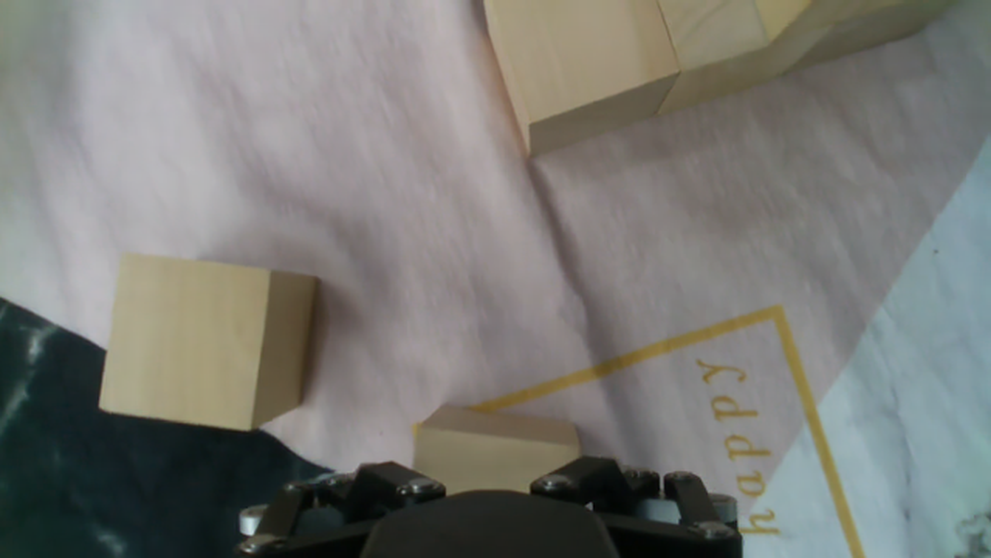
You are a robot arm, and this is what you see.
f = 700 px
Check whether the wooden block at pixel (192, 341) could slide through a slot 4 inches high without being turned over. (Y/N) Y.
